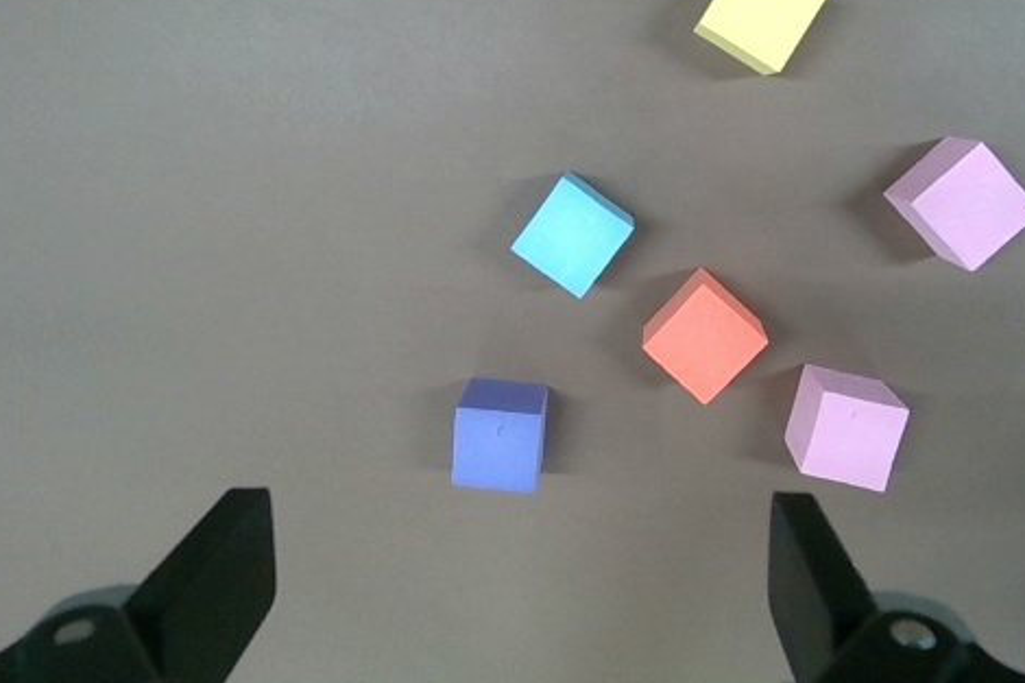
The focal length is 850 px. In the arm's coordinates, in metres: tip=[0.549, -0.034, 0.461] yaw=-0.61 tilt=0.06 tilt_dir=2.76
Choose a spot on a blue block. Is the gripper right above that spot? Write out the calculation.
Blue block: at (574, 234)
Going straight down, the gripper lands at: (594, 251)
Error right in the image ~ -0.014 m
Error up in the image ~ 0.011 m
Image right, in the arm's axes = (cos(yaw), sin(yaw)) = (cos(-0.61), sin(-0.61)) = (0.820, -0.573)
Image up, in the arm's axes = (-sin(yaw), cos(yaw)) = (0.573, 0.820)
Move = error right * image right + error up * image up = -0.014 * (0.820, -0.573) + 0.011 * (0.573, 0.820) = (-0.005, 0.017) m
New position = tip + move = (0.549, -0.034) + (-0.005, 0.017) = (0.544, -0.017) m
Length of the move = sqrt((-0.005)**2 + 0.017**2) = 0.018 m
Lined up (within 0.02 m)? 0.018 < 0.02, so yes
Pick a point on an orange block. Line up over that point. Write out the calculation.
Orange block: at (705, 337)
Going straight down, the gripper lands at: (594, 251)
Error right in the image ~ 0.073 m
Error up in the image ~ -0.060 m
Image right, in the arm's axes = (cos(yaw), sin(yaw)) = (cos(-0.61), sin(-0.61)) = (0.820, -0.573)
Image up, in the arm's axes = (-sin(yaw), cos(yaw)) = (0.573, 0.820)
Move = error right * image right + error up * image up = 0.073 * (0.820, -0.573) + (-0.060) * (0.573, 0.820) = (0.025, -0.091) m
New position = tip + move = (0.549, -0.034) + (0.025, -0.091) = (0.574, -0.125) m
Length of the move = sqrt(0.025**2 + (-0.091)**2) = 0.094 m
Lined up before the move (within 0.02 m)? 0.094 >= 0.02, so no
